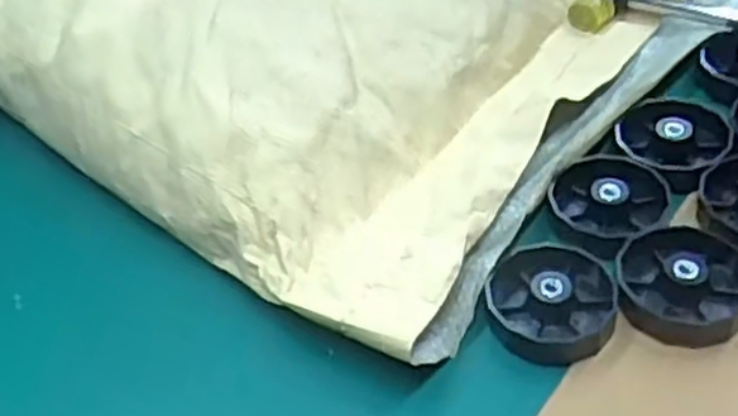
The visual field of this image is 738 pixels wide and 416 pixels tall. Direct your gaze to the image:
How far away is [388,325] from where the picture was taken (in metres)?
0.449

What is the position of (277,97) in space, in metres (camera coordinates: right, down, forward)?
(-0.056, -0.067, 0.537)

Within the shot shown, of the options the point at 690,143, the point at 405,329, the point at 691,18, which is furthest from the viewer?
the point at 691,18

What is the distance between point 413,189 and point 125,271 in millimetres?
183

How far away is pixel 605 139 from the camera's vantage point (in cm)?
57.4

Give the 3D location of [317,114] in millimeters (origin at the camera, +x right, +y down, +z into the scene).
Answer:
(-31, -57, 531)

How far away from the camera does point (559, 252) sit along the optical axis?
0.508 metres

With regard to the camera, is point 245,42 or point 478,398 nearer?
point 478,398

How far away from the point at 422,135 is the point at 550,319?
15.7 centimetres

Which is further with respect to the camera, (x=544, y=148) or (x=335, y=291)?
(x=544, y=148)

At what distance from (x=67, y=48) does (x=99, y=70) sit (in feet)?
0.094

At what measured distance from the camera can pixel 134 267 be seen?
0.537 m

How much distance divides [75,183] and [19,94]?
0.254 feet

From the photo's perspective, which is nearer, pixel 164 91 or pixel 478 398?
pixel 478 398

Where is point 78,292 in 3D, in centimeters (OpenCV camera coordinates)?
(-17.6, 5.1, 53.1)

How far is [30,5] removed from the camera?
61.1 centimetres

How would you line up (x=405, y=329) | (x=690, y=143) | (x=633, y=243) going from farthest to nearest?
(x=690, y=143), (x=633, y=243), (x=405, y=329)

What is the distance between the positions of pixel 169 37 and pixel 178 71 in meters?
0.028

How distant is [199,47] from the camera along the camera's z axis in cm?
55.3

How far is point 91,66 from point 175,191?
0.107 metres

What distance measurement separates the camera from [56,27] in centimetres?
58.9

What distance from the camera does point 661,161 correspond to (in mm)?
558

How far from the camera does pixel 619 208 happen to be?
53.1cm
